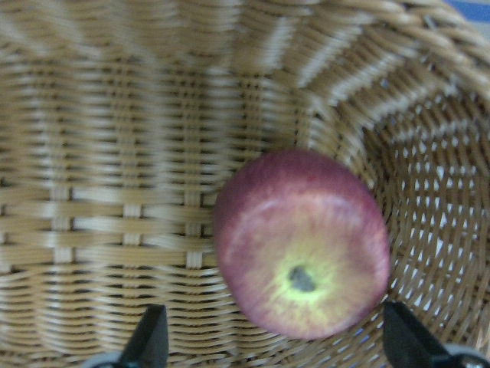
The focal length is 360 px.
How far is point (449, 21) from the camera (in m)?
0.141
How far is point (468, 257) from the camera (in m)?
0.186
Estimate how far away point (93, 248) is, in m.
0.207
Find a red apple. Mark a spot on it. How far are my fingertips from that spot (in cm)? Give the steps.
Where the fingertips would meet: pixel (272, 312), depth ≈ 16.0 cm
Red apple: pixel (302, 234), depth ≈ 15.4 cm
Forward = object depth - fingertip depth = 15.4 - 16.0 = -0.6 cm
Right of the fingertips ≈ 1.2 cm
Down from the fingertips ≈ -3.6 cm
Straight-line distance = √(forward² + right² + down²) = √((-0.6)² + 1.2² + (-3.6)²) = 3.8 cm
